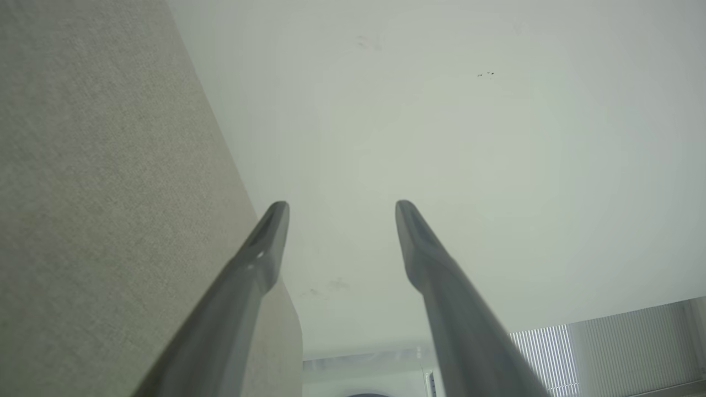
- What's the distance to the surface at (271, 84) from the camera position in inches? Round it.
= 21
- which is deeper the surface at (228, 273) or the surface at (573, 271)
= surface at (573, 271)
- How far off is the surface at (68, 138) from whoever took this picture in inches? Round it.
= 6
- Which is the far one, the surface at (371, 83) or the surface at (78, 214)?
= surface at (371, 83)
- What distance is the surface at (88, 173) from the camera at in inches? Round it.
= 7
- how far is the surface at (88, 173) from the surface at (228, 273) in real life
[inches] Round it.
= 7
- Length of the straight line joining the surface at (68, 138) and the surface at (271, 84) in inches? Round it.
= 16
